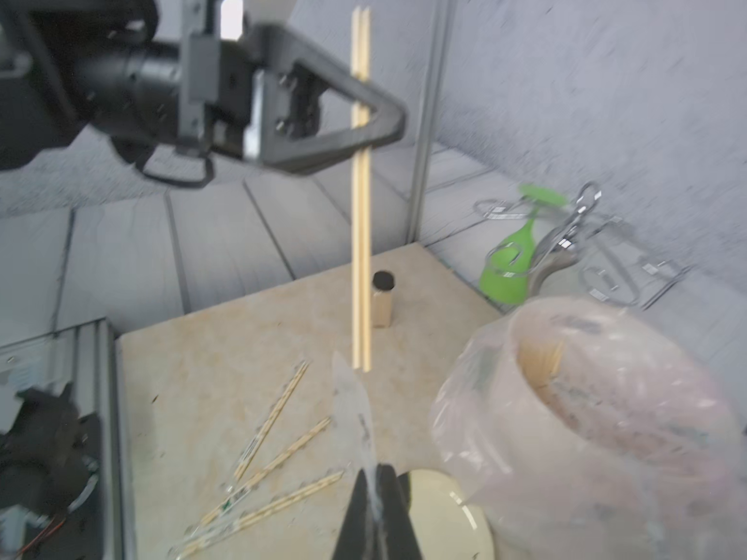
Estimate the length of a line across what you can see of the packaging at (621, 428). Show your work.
Physical size ~ 25.7 cm
Edges: (431, 428), (739, 428)
Size in pixels = 739 - 431 = 308 px
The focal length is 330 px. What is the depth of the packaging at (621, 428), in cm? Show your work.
Distance = focal length * physical size / size in pixels = 330 * 25.7 / 308 = 27.5 cm
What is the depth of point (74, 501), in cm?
38.1
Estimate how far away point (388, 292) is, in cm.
59.6
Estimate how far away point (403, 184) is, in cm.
81.4
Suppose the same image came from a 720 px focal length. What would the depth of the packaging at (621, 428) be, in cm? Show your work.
Distance = focal length * physical size / size in pixels = 720 * 25.7 / 308 = 60.1 cm
